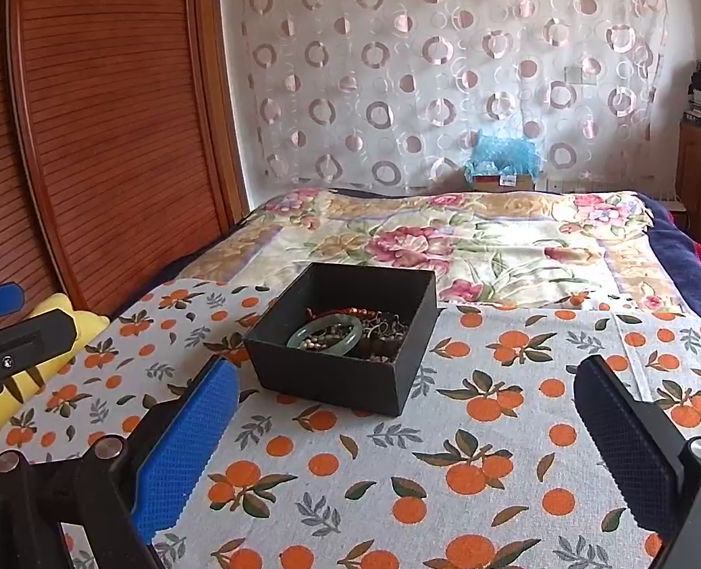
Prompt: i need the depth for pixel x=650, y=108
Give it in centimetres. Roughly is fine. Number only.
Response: 153

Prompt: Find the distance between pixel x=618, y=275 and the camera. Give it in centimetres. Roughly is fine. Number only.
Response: 88

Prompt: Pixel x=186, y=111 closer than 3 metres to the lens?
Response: yes

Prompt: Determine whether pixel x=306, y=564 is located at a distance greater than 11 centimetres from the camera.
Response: yes

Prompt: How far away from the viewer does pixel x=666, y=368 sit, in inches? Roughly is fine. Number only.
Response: 11

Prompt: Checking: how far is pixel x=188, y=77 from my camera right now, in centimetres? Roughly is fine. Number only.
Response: 120

